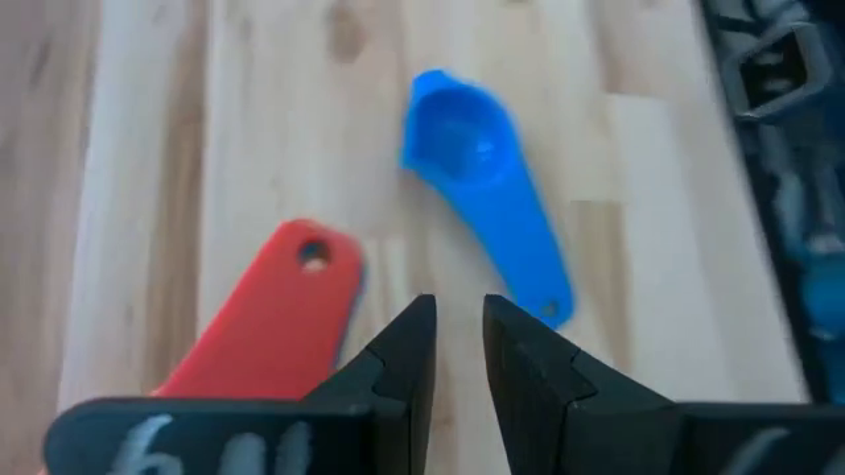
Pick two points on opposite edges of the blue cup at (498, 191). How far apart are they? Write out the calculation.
Actual size ~ 11.7 cm
Opposite edges: (412, 86), (568, 276)
Size in the image = sqrt((568 - 412)**2 + (276 - 86)**2) = 246 px
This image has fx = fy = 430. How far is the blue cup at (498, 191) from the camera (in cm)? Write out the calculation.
Depth = focal length * actual size / size in the image = 430 * 11.7 / 246 = 20.5 cm
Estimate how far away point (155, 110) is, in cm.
18.5
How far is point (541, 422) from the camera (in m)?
0.068
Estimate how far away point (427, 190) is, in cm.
21.1
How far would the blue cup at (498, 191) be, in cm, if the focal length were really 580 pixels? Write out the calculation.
Depth = focal length * actual size / size in the image = 580 * 11.7 / 246 = 27.6 cm
